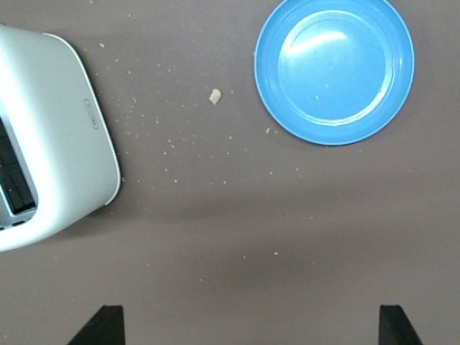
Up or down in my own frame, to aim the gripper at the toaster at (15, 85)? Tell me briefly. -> Shift up.
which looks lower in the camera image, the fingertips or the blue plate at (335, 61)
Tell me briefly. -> In the camera image, the fingertips appear lower than the blue plate at (335, 61).
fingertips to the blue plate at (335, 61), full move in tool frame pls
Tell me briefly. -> Shift 0.079 m right, 0.141 m up and 0.395 m forward.
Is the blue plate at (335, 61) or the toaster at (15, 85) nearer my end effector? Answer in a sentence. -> Looking at the blue plate at (335, 61) and the toaster at (15, 85), the one closer to the robot's fingers is the toaster.
